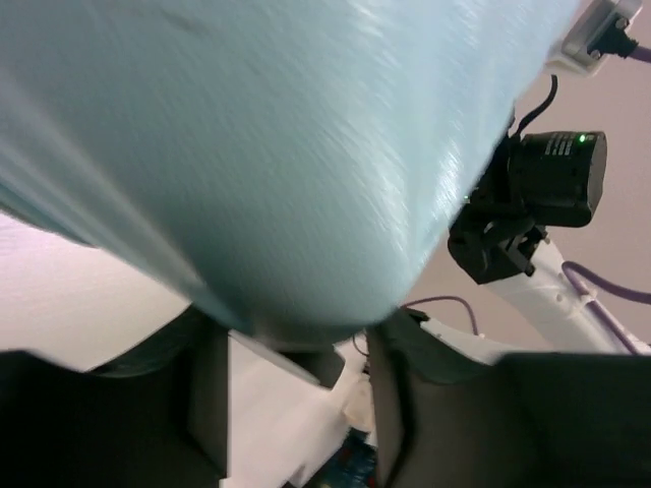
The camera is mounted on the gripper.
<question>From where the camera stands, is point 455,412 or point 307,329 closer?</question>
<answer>point 455,412</answer>
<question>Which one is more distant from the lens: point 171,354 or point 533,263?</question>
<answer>point 533,263</answer>
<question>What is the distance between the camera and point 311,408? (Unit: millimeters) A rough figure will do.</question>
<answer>~821 millimeters</answer>
